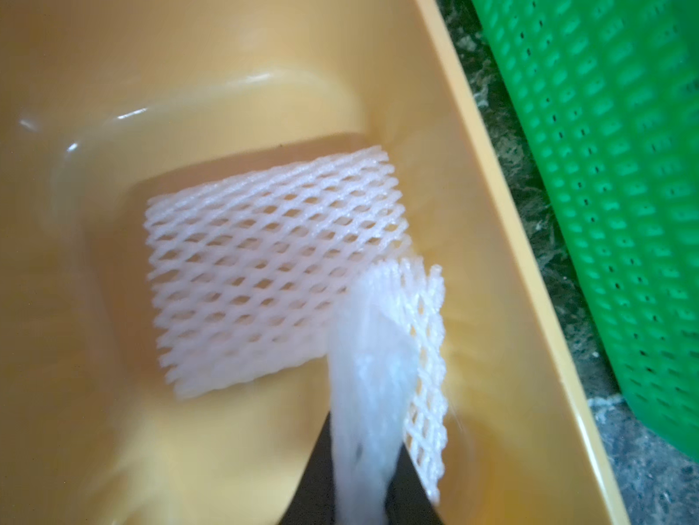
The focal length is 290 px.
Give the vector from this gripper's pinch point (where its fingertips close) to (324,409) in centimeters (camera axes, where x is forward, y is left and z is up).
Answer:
(3.7, 1.4, -1.3)

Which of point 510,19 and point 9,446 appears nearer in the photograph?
point 9,446

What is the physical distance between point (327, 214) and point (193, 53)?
0.258 feet

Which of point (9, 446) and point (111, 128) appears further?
point (111, 128)

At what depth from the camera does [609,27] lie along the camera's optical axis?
8.5cm

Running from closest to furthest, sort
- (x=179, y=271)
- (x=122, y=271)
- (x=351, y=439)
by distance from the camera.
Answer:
(x=351, y=439), (x=179, y=271), (x=122, y=271)

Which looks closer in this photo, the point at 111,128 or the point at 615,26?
the point at 615,26

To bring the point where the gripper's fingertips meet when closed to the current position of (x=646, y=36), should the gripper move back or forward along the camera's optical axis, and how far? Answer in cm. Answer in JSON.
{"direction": "back", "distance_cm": 2.0}

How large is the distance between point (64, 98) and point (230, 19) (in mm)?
66

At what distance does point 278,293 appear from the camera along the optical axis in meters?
0.11

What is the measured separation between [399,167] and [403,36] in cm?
4.0

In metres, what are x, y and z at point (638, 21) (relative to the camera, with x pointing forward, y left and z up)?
(0.076, -0.079, 0.061)

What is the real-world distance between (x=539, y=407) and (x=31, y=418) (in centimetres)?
15.9

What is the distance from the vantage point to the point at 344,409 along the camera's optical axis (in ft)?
0.26

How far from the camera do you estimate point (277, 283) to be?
11.0 cm

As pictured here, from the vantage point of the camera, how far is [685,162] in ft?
0.26

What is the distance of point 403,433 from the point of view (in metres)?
0.08

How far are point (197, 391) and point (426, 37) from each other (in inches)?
5.17

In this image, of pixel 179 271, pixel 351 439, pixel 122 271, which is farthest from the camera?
pixel 122 271

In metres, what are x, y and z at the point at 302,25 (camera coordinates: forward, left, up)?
(0.113, 0.018, 0.086)

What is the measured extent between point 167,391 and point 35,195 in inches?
3.44

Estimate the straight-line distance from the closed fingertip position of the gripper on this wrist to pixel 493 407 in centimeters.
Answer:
5.9

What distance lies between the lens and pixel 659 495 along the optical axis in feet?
0.51

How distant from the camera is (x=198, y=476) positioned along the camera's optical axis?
0.416 ft

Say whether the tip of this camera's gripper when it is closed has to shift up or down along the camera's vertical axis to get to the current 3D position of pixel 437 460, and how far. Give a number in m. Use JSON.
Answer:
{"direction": "down", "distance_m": 0.021}

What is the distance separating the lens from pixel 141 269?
0.13 m

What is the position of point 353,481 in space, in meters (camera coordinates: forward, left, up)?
(0.067, -0.001, -0.046)
